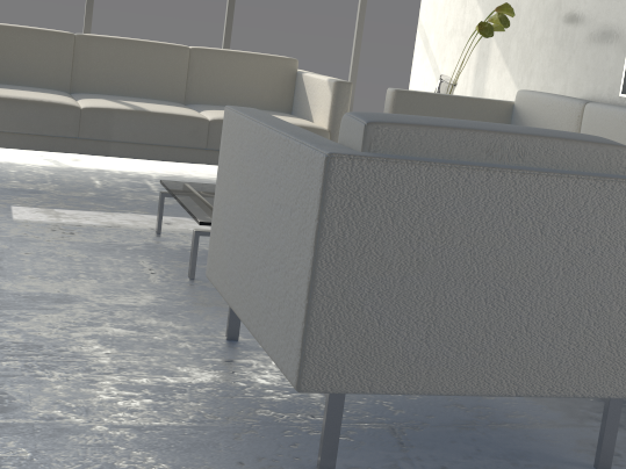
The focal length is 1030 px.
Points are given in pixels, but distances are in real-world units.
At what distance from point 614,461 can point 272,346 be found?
2.51 ft

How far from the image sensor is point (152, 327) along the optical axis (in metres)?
2.65

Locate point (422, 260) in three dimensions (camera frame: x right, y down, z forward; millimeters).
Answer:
(197, 46, 1879)

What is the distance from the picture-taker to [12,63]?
4.80 meters

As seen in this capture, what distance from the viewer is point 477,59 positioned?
5603 mm

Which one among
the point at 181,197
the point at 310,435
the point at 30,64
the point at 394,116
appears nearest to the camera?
the point at 394,116

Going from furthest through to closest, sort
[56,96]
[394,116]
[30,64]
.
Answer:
[30,64]
[56,96]
[394,116]

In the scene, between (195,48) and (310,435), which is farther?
(195,48)

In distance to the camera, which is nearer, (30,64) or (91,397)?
(91,397)

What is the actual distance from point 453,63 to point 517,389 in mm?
4104

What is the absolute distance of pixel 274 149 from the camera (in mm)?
2081

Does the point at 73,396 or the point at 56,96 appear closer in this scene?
the point at 73,396

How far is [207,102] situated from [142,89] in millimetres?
336

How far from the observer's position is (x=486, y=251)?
191 cm

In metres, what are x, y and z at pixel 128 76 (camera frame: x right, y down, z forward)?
(-0.91, -0.78, 4.98)

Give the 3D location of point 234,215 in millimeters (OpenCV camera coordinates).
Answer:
(-182, -44, 2358)

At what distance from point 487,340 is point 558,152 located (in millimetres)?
385

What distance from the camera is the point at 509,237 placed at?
75.7 inches

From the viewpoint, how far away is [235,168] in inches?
93.4

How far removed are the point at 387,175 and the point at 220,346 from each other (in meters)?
0.92

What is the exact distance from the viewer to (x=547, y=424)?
235 cm

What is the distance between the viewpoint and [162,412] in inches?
82.7

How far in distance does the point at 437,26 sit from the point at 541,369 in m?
4.38
